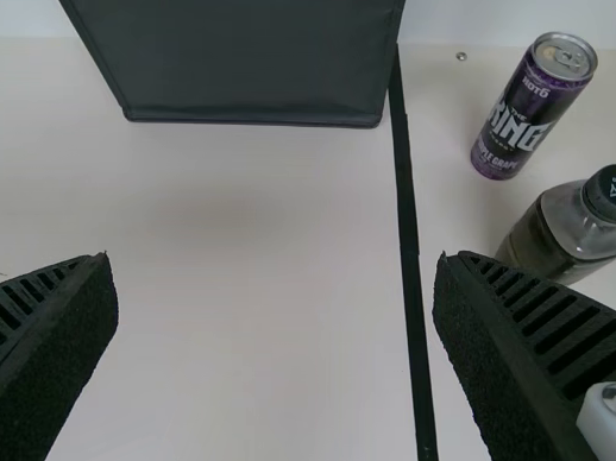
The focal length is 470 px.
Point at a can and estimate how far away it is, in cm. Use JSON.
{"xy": [527, 111], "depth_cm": 41.2}
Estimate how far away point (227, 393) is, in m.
0.410
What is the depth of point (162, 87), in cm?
48.0
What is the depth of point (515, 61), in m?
0.583
